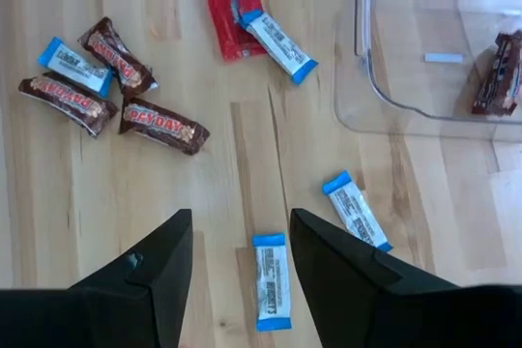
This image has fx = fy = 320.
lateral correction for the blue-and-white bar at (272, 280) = Right.
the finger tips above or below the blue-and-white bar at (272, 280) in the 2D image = Above.
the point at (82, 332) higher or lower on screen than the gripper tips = Lower.
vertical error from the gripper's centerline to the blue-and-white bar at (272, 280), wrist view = Down 6.0 in.
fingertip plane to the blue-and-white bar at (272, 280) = 6.2 in.
